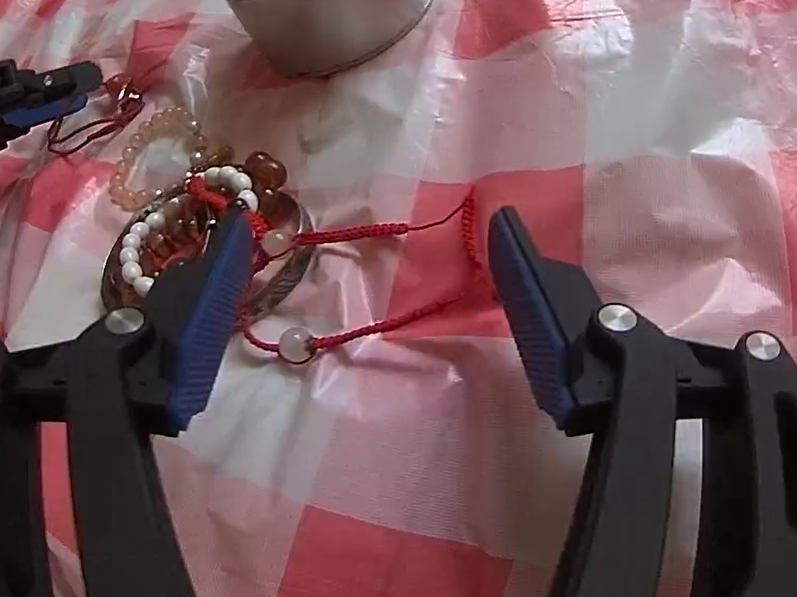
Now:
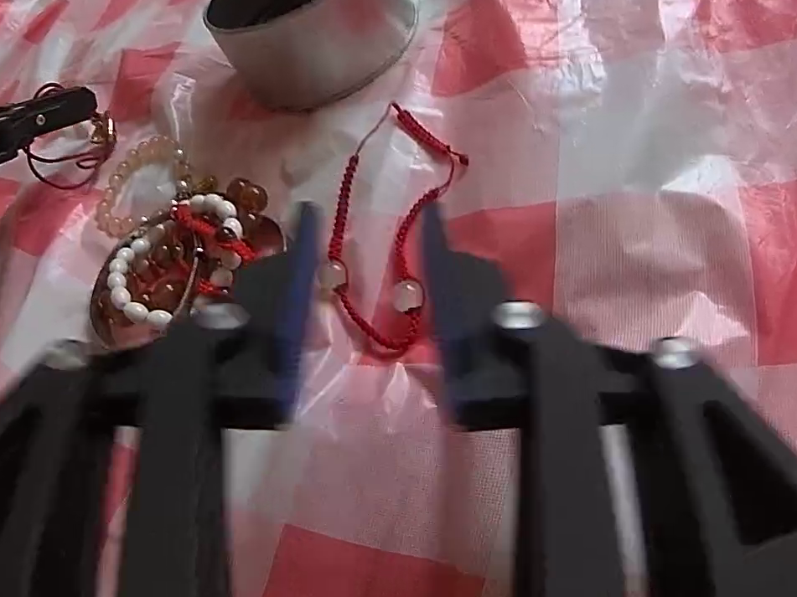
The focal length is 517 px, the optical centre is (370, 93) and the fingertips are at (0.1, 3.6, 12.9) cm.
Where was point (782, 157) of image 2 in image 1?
out of view
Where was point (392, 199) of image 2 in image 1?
[413, 164]
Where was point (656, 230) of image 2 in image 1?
[687, 195]
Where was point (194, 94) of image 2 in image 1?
[208, 64]
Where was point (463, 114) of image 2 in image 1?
[486, 77]
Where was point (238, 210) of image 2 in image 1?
[254, 183]
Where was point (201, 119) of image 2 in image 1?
[216, 89]
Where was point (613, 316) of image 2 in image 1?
[644, 283]
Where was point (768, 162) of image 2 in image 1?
out of view
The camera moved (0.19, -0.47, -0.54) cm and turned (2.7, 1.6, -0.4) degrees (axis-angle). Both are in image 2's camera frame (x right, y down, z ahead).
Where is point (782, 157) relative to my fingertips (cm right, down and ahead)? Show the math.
Match in image 1: out of view, so can't triangulate
Depth ≈ 11.5 cm
Right of the camera ≈ 12.1 cm
Down from the camera ≈ 1.9 cm
From the fingertips = (right, down, depth) − fingertips = (12.1, 1.9, 11.5) − (0.1, 3.6, 12.9) = (12.0, -1.7, -1.4) cm
Between the fingers? no
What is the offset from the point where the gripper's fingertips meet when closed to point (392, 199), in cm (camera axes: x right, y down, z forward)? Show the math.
Match in image 1: (413, 164)
Lens distortion: small
Without the rotation = (413, 164) rotated by (-2.7, -1.6, 0.4) degrees = (398, 189)
Parallax in y = 189 − 199 = -10 px
Pixels from centre = 189 − 93 = 96 px
Depth = (focal length × move down − pixels from centre × move ahead) / parallax = (517 × (-0.47) − 96 × (-0.54)) / (-10) = (-242.99 − (-51.84)) / (-10) = -191.15 / (-10) = 19.1 cm
Right of the camera = (x − centre x) × depth / focal length = (392 − 370) × 19.1 / 517 = 0.8 cm
Down from the camera = (y − centre y) × depth / focal length = (199 − 93) × 19.1 / 517 = 3.9 cm
From the fingertips = (right, down, depth) − fingertips = (0.8, 3.9, 19.1) − (0.1, 3.6, 12.9) = (0.7, 0.3, 6.2) cm
Between the fingers? no
